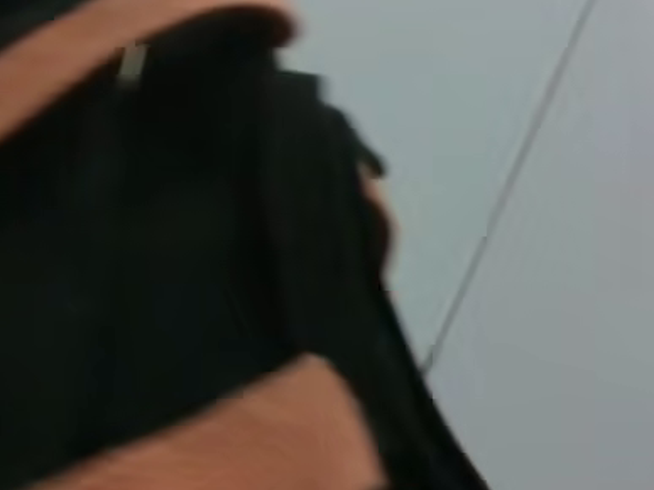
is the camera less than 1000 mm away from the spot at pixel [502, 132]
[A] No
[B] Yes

[B]

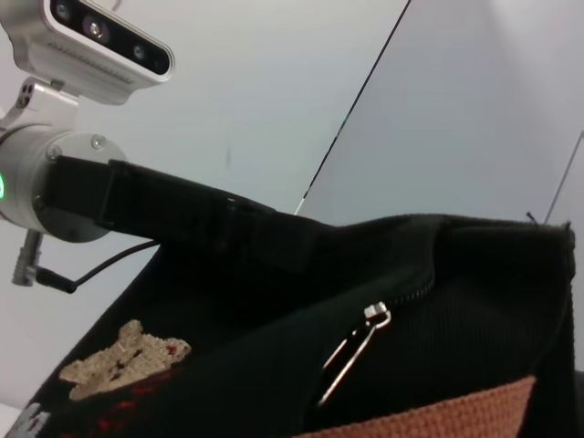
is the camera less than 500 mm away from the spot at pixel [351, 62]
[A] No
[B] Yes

[A]

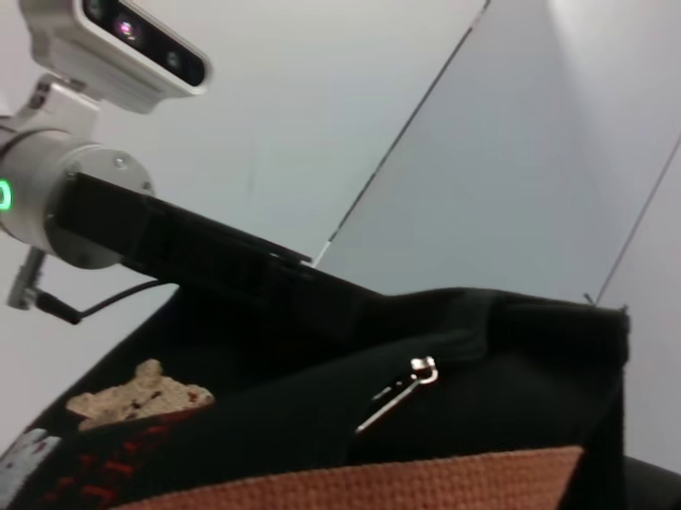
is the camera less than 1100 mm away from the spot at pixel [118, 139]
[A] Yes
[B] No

[A]

